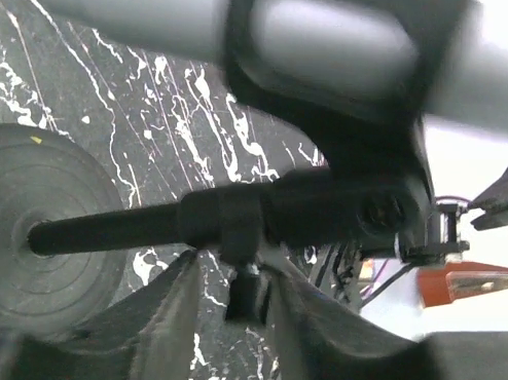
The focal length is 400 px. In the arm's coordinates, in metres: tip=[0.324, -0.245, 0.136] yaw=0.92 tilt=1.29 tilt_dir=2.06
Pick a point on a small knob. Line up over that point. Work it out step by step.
Small knob: at (245, 295)
Going straight down, the gripper lands at: (69, 267)
Error right in the picture ≈ -0.027 m, after correcting for the viewing angle (in raw pixels, the point is right of the landing spot)
Error up in the picture ≈ -0.011 m
Picture right, in the arm's axes = (cos(yaw), sin(yaw)) = (cos(0.92), sin(0.92)) = (0.606, 0.796)
Picture up, in the arm's axes = (-sin(yaw), cos(yaw)) = (-0.796, 0.606)
Move = error right × picture right + error up × picture up = -0.027 × (0.606, 0.796) + (-0.011) × (-0.796, 0.606) = (-0.008, -0.028) m
Target = tip + move = (0.324, -0.245) + (-0.008, -0.028) = (0.316, -0.273) m
Length of the move = √((-0.008)² + (-0.028)²) = 0.029 m
Lined up to begin with (within 0.02 m)? 0.029 ≥ 0.02, so no
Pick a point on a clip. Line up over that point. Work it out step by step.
Clip: at (360, 116)
Going straight down, the gripper lands at: (69, 267)
Error right in the picture ≈ -0.045 m, after correcting for the viewing angle (in raw pixels, the point is right of the landing spot)
Error up in the picture ≈ 0.025 m
Picture right, in the arm's axes = (cos(yaw), sin(yaw)) = (cos(0.92), sin(0.92)) = (0.606, 0.796)
Picture up, in the arm's axes = (-sin(yaw), cos(yaw)) = (-0.796, 0.606)
Move = error right × picture right + error up × picture up = -0.045 × (0.606, 0.796) + 0.025 × (-0.796, 0.606) = (-0.047, -0.021) m
Target = tip + move = (0.324, -0.245) + (-0.047, -0.021) = (0.277, -0.266) m
Length of the move = √((-0.047)² + (-0.021)²) = 0.051 m
Lined up to begin with (within 0.02 m)? 0.051 ≥ 0.02, so no
